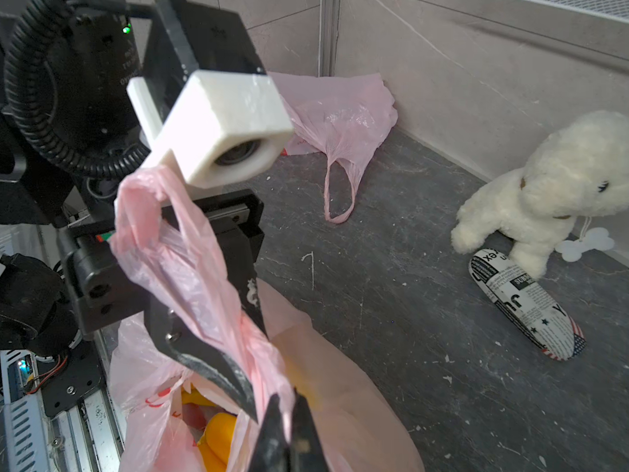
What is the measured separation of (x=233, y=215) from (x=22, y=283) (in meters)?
0.328

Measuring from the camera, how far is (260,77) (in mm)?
94

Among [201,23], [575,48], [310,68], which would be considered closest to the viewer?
[201,23]

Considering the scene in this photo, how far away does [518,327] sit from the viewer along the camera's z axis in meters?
0.429

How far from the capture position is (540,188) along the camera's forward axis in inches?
14.59

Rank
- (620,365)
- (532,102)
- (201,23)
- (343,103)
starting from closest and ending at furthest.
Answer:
(201,23) < (620,365) < (532,102) < (343,103)

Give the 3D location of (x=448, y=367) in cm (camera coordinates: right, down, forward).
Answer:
(17.3, 16.1, 40.3)

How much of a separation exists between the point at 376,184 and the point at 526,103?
27.5 cm

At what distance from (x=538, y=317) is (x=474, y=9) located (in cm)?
47.9

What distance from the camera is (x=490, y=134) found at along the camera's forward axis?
0.607 m

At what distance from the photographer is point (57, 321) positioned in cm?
36.3

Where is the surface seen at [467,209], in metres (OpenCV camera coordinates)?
(0.259, -0.042, 0.529)

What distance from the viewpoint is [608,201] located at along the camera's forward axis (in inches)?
14.22

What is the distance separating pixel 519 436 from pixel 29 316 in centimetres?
57.4

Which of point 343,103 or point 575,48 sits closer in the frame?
point 575,48

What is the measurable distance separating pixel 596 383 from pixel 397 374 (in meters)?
0.246

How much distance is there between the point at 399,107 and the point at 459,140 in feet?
0.533

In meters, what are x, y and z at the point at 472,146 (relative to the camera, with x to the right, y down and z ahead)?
(0.323, -0.173, 0.644)

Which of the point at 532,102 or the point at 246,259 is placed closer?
the point at 246,259

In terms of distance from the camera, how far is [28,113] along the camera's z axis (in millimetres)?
108

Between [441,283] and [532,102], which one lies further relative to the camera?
[532,102]

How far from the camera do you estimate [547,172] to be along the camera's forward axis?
36.6 cm

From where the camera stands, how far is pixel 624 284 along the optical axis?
48.5 cm
